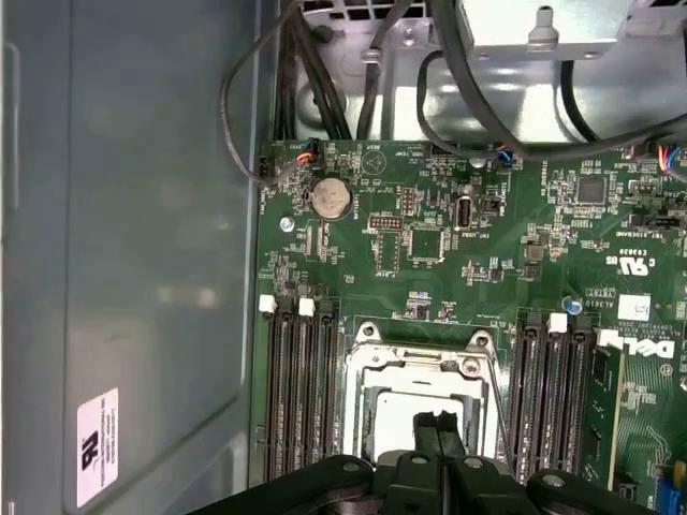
right or left: where does the chip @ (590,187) have to go to get to the green motherboard @ (419,240)? Answer in JSON.
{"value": "left"}

Looking at the gripper camera image, is the chip wider than 1 inch? Answer in JSON.
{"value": false}

